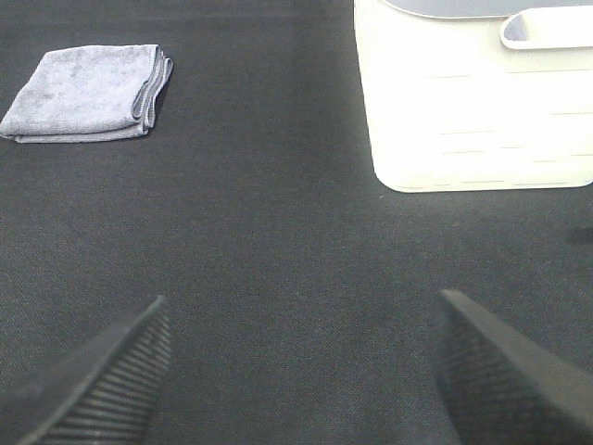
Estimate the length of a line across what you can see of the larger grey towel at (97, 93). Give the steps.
Real span ≈ 16.5 cm
Edges: (17, 95), (158, 92)
Span in the image = sqrt((158 - 17)^2 + (95 - 92)^2) = 141 px
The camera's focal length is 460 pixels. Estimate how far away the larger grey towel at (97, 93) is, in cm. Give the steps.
Depth = focal length * real span / span in the image = 460 * 16.5 / 141 = 53.8 cm
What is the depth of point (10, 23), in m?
0.703
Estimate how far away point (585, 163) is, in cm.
43.7
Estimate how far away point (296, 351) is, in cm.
36.8
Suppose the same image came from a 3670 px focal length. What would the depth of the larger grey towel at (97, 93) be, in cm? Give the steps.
Depth = focal length * real span / span in the image = 3670 * 16.5 / 141 = 429.5 cm
